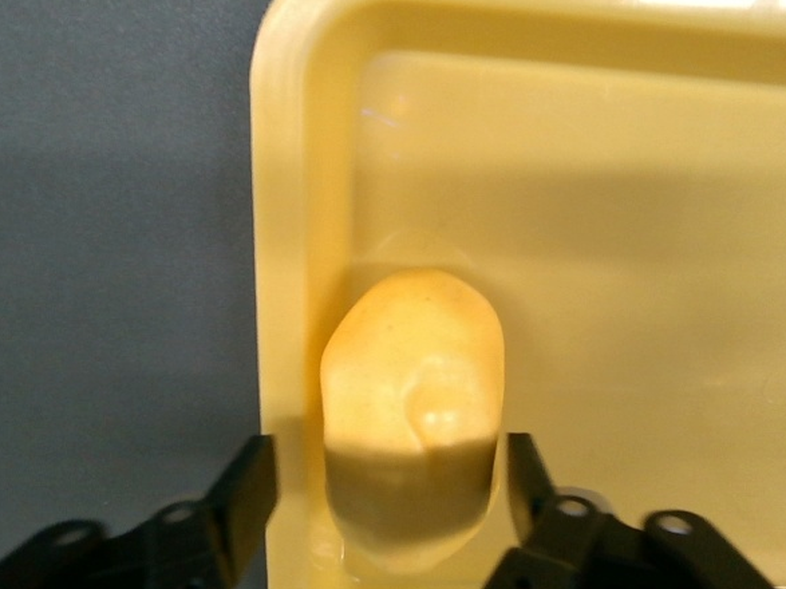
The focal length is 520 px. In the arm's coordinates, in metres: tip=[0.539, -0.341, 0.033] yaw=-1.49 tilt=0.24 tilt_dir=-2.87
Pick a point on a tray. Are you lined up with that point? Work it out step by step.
Tray: at (288, 222)
Where the gripper would land: (392, 477)
Gap right in the image ≈ -0.027 m
Gap up in the image ≈ 0.080 m
Image right, in the arm's axes = (cos(yaw), sin(yaw)) = (cos(-1.49), sin(-1.49)) = (0.081, -0.997)
Image up, in the arm's axes = (-sin(yaw), cos(yaw)) = (0.997, 0.081)
Move = gap right × image right + gap up × image up = -0.027 × (0.081, -0.997) + 0.080 × (0.997, 0.081) = (0.078, 0.033) m
Target = tip + move = (0.539, -0.341) + (0.078, 0.033) = (0.617, -0.308) m
Length of the move = √(0.078² + 0.033²) = 0.085 m
Lined up (within 0.02 m)? 0.085 ≥ 0.02, so no
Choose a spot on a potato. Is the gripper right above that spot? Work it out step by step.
Potato: at (413, 398)
Where the gripper would land: (392, 477)
Gap right in the image ≈ 0.007 m
Gap up in the image ≈ 0.035 m
Image right, in the arm's axes = (cos(yaw), sin(yaw)) = (cos(-1.49), sin(-1.49)) = (0.081, -0.997)
Image up, in the arm's axes = (-sin(yaw), cos(yaw)) = (0.997, 0.081)
Move = gap right × image right + gap up × image up = 0.007 × (0.081, -0.997) + 0.035 × (0.997, 0.081) = (0.035, -0.004) m
Target = tip + move = (0.539, -0.341) + (0.035, -0.004) = (0.574, -0.345) m
Length of the move = √(0.035² + (-0.004)²) = 0.035 m
Lined up (within 0.02 m)? 0.035 ≥ 0.02, so no
